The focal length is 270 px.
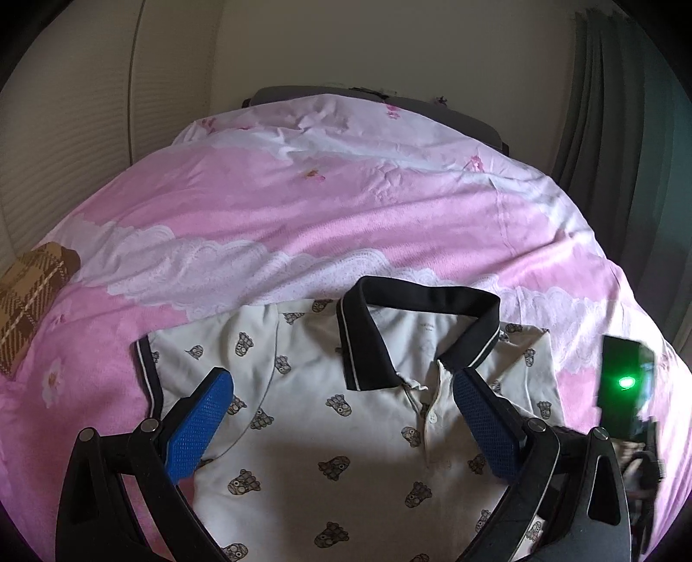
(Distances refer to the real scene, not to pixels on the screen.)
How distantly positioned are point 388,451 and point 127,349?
25.5 centimetres

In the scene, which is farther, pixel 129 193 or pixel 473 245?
pixel 129 193

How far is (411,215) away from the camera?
37.4 centimetres

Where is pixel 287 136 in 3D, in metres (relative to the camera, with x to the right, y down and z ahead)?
(-0.126, -0.364, 0.534)

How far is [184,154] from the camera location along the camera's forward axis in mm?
467

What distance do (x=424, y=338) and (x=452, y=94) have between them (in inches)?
80.43

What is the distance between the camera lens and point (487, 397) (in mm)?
82

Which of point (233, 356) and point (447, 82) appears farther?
point (447, 82)

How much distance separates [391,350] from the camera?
246 mm

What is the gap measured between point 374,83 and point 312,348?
1.970 metres

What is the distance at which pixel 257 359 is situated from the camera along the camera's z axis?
0.737 ft

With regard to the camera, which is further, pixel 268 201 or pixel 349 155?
pixel 349 155

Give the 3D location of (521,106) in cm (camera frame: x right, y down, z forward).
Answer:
(143.0, -149.1, 134.8)

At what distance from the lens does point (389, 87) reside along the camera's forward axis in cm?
145.2

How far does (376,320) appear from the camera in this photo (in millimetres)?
260

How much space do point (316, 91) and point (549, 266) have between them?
1656 mm

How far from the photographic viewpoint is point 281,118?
582 mm

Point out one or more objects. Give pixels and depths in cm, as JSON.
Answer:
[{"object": "pink duvet", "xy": [303, 225], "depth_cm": 33.3}]
